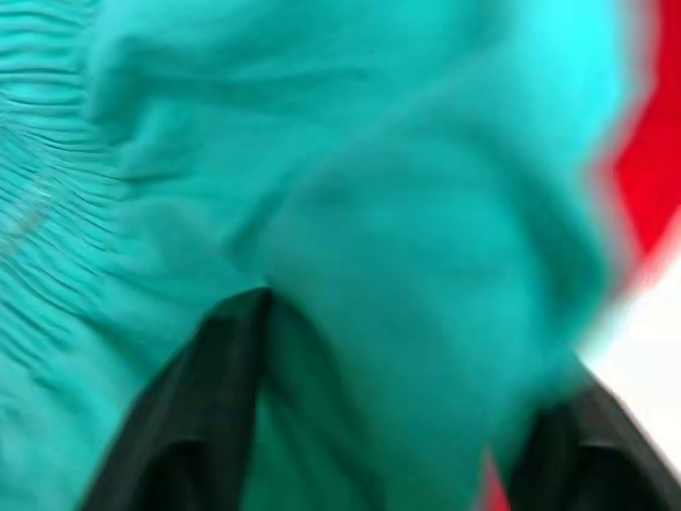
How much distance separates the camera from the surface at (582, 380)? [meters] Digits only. 0.071
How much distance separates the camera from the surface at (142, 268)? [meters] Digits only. 0.110
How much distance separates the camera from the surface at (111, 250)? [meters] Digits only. 0.112
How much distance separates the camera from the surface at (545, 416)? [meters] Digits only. 0.069
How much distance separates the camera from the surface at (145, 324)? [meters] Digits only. 0.107
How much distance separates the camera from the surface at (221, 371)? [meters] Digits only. 0.070
